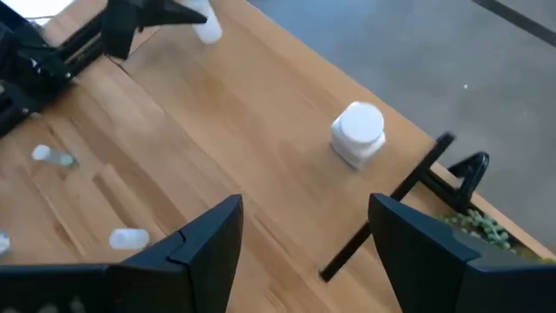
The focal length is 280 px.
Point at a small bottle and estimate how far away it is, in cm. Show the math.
Position in the image: (358, 140)
Edges: (340, 114), (377, 150)
Apparent size = √((377 − 340)² + (150 − 114)²) = 52 px
Physical size ≈ 4.9 cm
Depth = focal length × physical size ÷ apparent size = 280 × 4.9 ÷ 52 = 26.4 cm
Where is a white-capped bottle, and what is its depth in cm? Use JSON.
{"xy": [209, 29], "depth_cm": 38.3}
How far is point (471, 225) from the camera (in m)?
0.405
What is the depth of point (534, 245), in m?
0.393
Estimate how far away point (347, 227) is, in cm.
31.0
